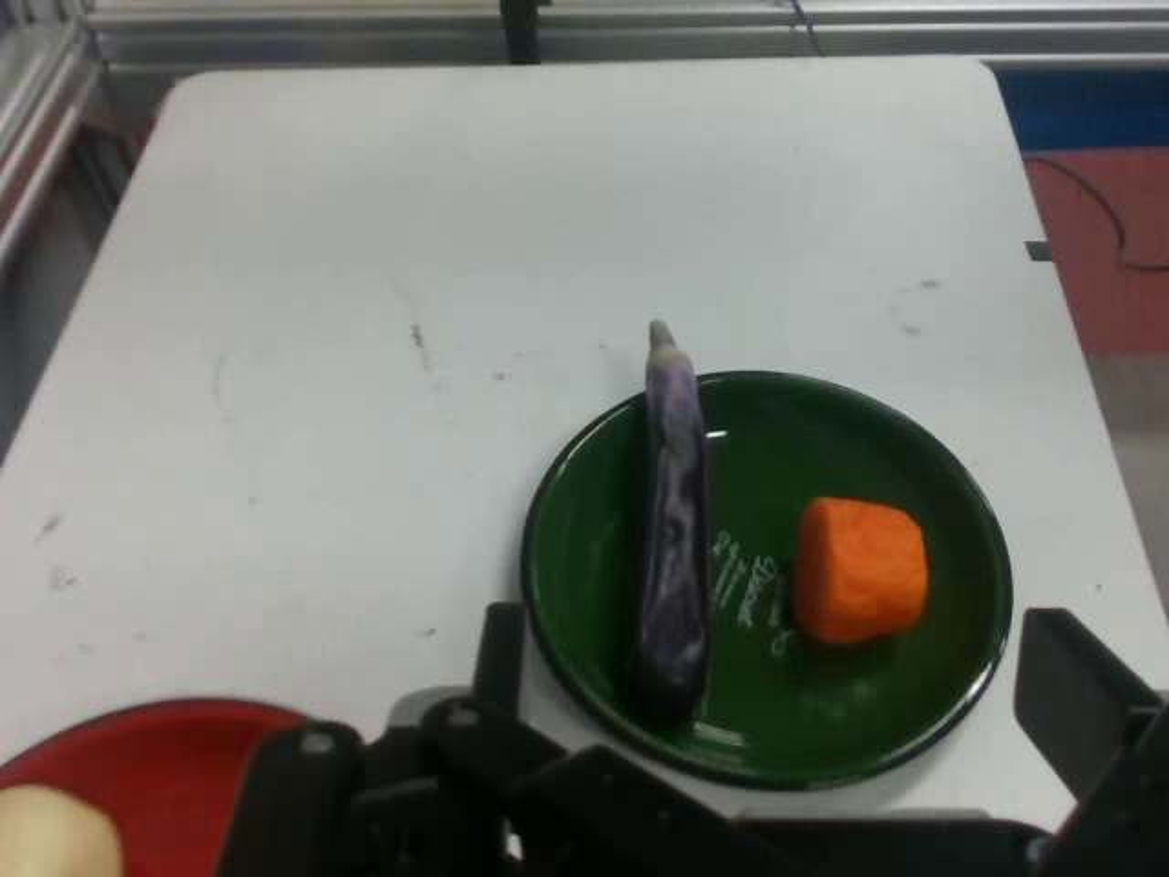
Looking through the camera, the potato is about 16 inches away.
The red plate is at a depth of 18 inches.
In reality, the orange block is 2 inches wide.
